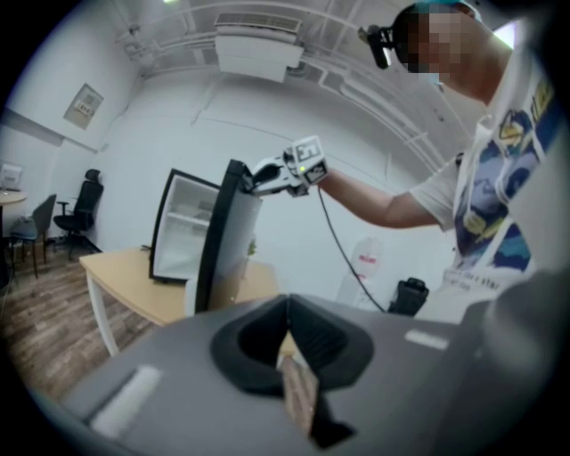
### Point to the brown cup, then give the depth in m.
Can't see any brown cup

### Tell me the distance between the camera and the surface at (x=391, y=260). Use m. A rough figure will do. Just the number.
1.6

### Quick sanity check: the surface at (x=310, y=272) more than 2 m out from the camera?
No

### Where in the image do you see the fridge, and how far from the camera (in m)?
(x=178, y=235), 0.6 m

